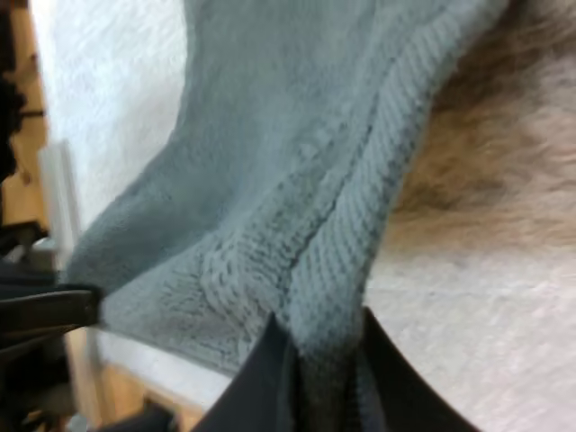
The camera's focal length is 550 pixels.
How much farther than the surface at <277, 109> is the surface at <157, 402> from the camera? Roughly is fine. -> ~9in
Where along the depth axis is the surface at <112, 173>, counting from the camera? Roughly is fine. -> ~20in
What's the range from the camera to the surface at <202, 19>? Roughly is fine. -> ~14in
